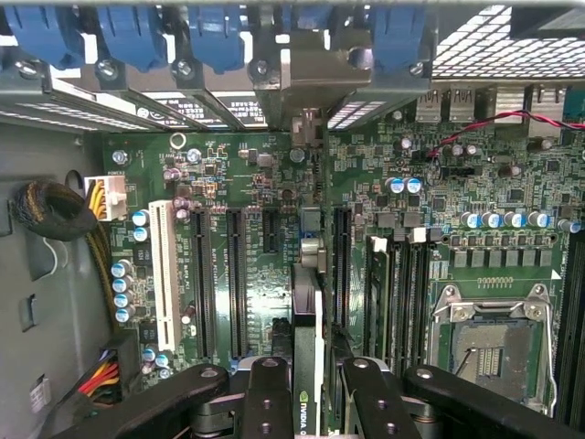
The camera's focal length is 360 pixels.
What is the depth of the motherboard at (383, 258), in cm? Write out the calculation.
Real size ≈ 27.4 cm
Opposite edges: (111, 240), (565, 271)
Apparent size = √((565 - 111)² + (271 - 240)²) = 455 px
Depth = focal length · real size / apparent size = 360 · 27.4 / 455 = 21.7 cm
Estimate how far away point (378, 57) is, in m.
0.085
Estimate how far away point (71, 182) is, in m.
0.188
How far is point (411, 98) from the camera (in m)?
0.105
